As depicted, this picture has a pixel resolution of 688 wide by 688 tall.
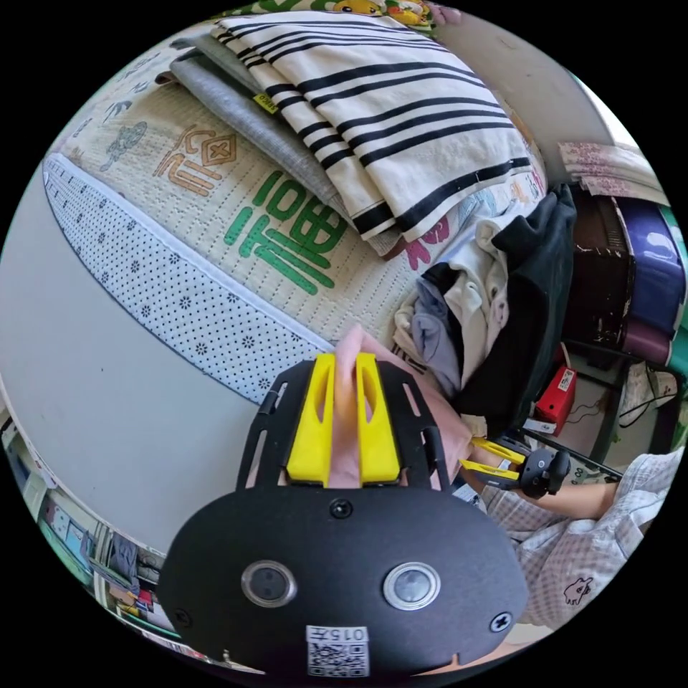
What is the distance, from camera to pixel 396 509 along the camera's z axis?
0.147 ft
